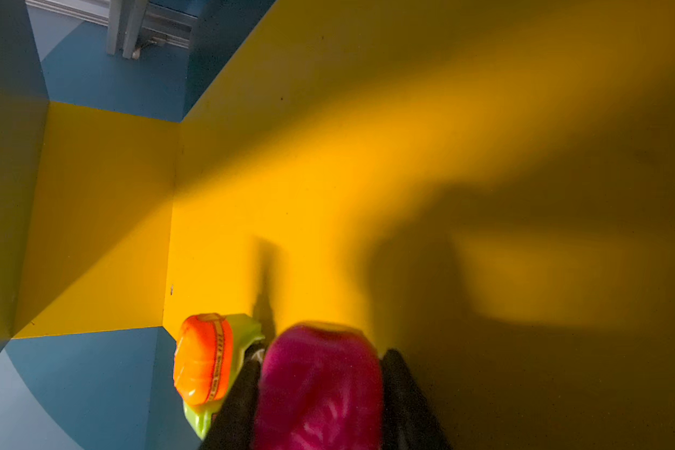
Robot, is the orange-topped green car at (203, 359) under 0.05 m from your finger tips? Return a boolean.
false
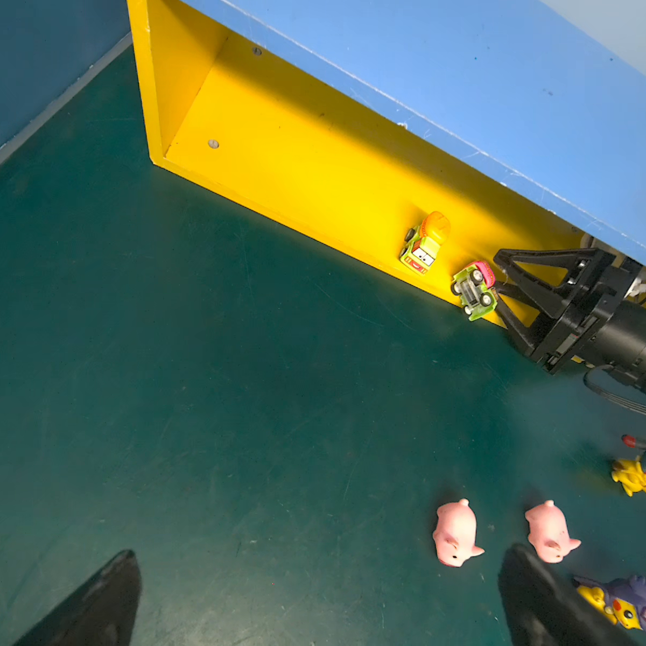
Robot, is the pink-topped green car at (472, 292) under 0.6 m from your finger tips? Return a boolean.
true
